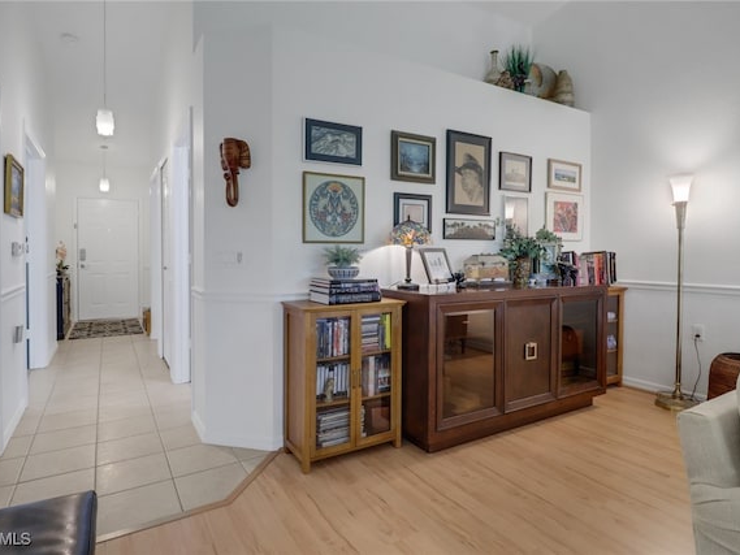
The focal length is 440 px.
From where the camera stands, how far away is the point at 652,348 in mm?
3639

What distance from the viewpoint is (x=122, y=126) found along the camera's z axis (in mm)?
5853

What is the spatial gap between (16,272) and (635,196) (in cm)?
475

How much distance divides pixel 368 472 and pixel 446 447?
20.5 inches

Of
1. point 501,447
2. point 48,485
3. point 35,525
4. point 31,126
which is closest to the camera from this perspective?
point 35,525

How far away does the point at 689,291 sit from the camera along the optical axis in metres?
3.37

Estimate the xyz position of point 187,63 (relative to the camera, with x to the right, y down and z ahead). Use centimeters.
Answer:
(-123, -144, 291)

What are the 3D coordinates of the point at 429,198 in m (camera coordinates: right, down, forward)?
(0.42, -0.56, 3.08)

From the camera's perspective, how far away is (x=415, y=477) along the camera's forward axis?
7.23 ft

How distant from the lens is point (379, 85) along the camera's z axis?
9.32 ft

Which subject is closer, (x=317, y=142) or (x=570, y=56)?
(x=317, y=142)

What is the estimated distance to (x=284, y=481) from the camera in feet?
7.08

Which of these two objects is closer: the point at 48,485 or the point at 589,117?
the point at 48,485

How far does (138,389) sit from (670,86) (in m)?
4.87

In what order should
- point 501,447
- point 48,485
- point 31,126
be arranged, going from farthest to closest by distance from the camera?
1. point 31,126
2. point 501,447
3. point 48,485

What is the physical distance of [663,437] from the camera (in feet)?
8.96

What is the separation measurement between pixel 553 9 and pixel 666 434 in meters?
3.70

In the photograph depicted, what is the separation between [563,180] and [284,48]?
261 centimetres

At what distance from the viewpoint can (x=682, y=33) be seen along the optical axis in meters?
3.34

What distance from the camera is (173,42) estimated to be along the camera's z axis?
3.42 metres

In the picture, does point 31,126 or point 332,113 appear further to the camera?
point 31,126

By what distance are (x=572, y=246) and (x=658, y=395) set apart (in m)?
1.37

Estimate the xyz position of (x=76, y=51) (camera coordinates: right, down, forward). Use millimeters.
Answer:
(-2773, -2132, 4046)
